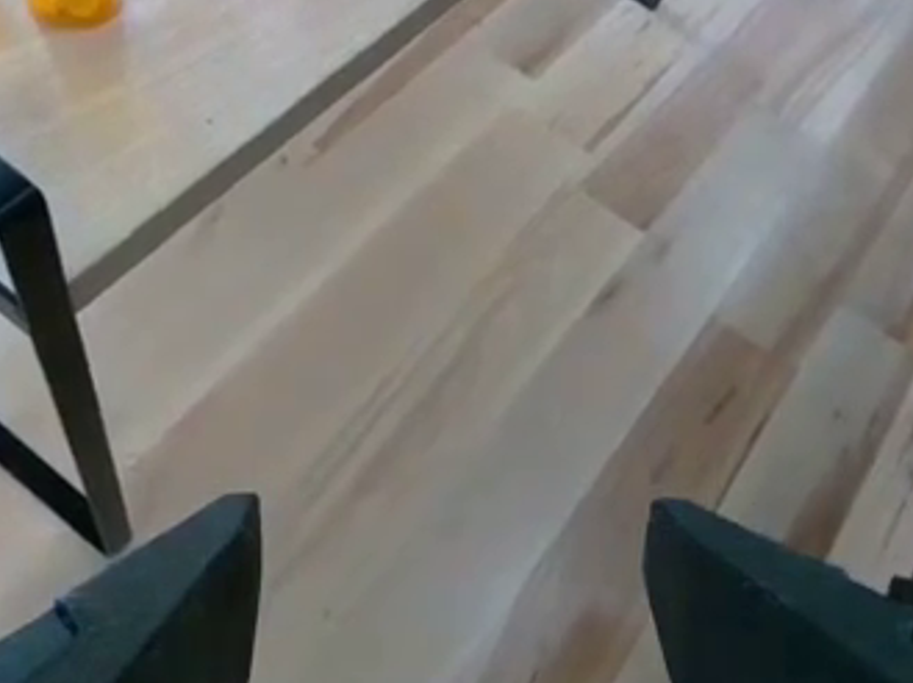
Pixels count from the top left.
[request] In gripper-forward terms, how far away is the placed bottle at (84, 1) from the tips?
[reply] around 13.6 centimeters
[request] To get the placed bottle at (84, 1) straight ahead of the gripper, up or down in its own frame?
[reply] up
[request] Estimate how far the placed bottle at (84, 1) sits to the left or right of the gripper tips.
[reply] left 8.3 centimeters
